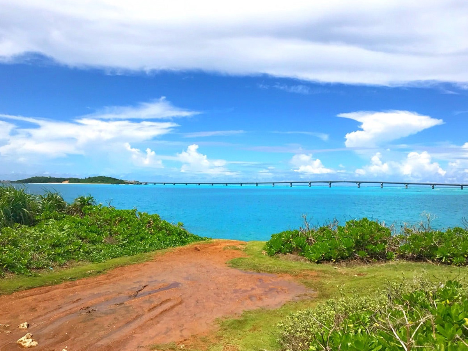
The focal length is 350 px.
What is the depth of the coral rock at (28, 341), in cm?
520.3
